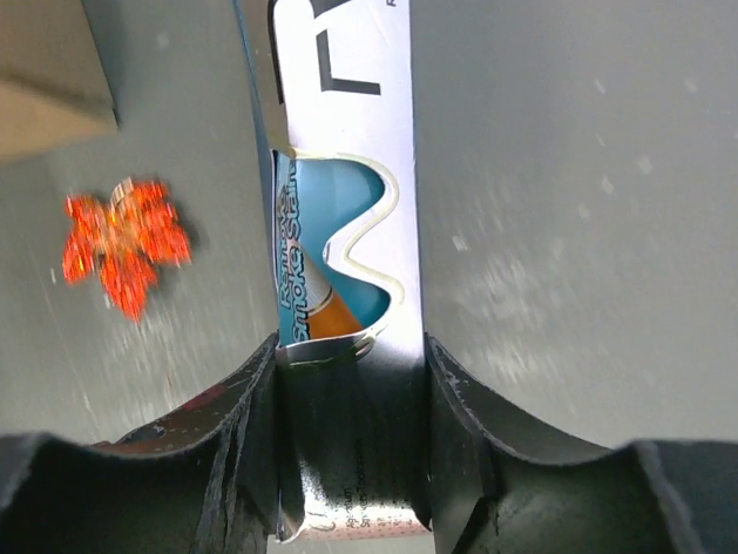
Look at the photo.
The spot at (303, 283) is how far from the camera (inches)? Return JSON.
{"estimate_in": 4.4}
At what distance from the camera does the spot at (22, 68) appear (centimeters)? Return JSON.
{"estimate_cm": 11.3}
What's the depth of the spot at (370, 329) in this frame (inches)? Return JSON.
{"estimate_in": 4.4}
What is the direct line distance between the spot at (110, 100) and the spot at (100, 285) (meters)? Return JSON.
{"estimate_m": 0.065}
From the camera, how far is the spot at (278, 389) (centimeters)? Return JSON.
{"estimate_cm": 9.8}
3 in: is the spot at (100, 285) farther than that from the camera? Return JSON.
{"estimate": true}
